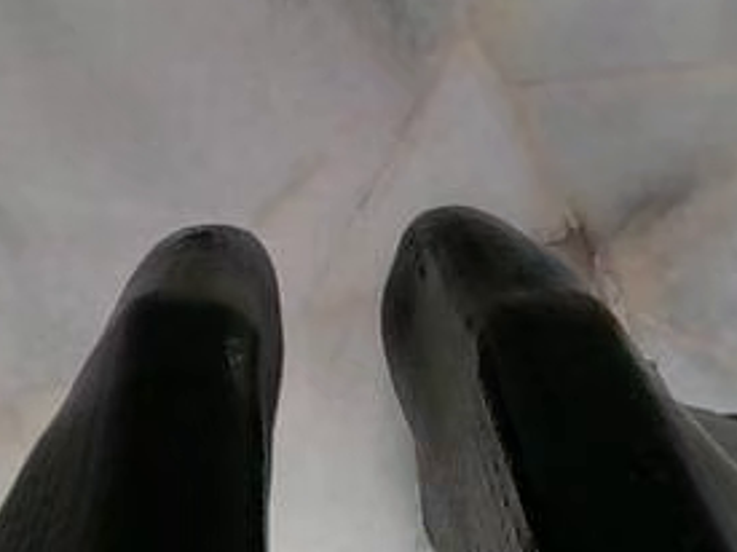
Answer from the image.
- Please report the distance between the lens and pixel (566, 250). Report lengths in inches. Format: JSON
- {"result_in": 26.6}
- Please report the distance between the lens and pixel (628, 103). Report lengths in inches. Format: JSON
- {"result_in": 26.4}
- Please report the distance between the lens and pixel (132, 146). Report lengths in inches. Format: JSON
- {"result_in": 26.4}
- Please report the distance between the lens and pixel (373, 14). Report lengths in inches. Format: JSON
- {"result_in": 26.2}
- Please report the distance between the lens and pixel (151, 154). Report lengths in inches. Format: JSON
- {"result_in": 26.4}
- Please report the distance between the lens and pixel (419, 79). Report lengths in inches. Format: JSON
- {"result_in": 26.3}
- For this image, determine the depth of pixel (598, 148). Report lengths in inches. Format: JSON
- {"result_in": 26.4}
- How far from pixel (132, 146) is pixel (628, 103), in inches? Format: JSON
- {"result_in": 11.9}
